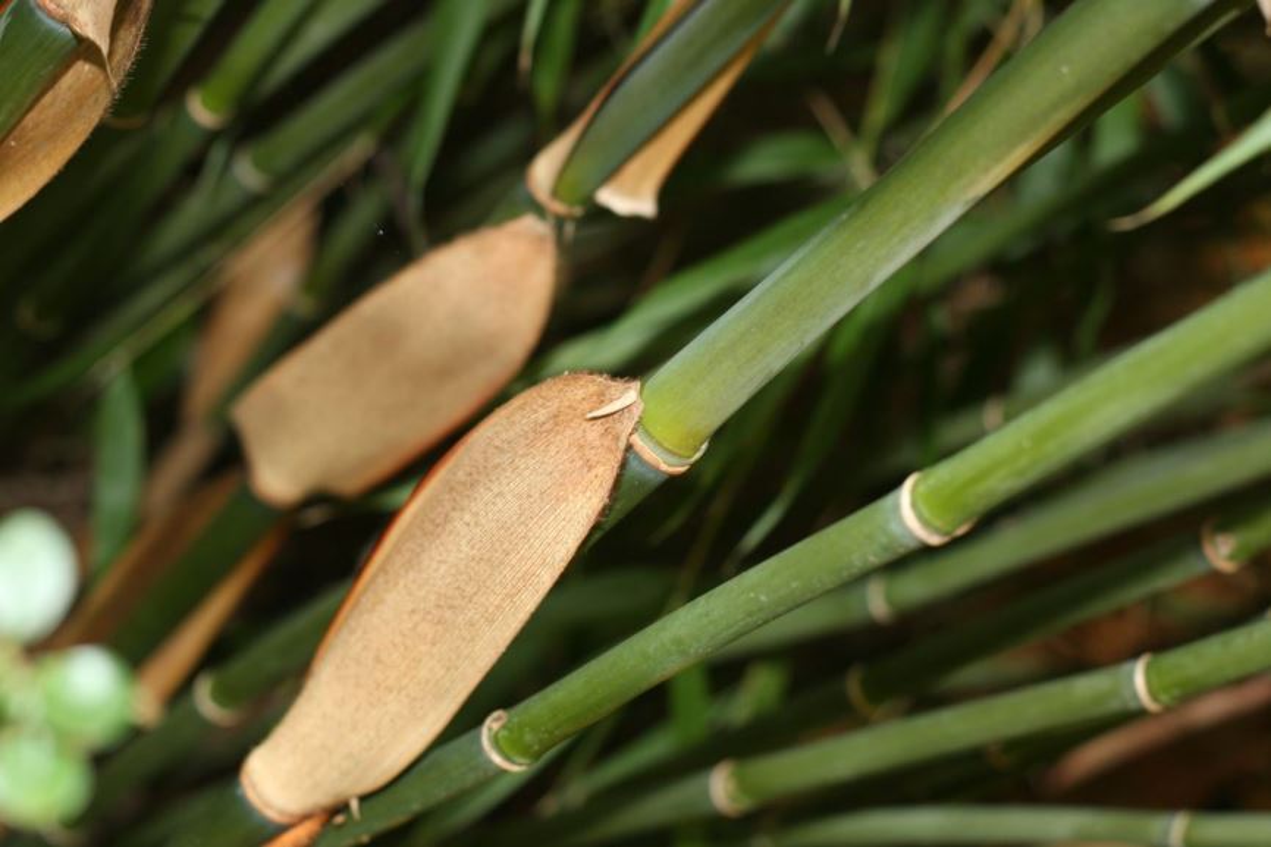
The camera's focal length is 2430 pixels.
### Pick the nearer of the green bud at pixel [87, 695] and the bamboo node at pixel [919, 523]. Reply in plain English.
The green bud, I think.

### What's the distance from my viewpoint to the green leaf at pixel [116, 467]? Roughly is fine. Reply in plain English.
Roughly 0.82 m from the viewpoint.

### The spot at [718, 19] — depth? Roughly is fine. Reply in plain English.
Around 0.57 m.

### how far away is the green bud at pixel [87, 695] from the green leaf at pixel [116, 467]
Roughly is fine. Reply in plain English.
0.40 m or so.

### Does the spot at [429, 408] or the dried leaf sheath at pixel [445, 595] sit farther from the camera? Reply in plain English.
Looks like the spot at [429, 408].

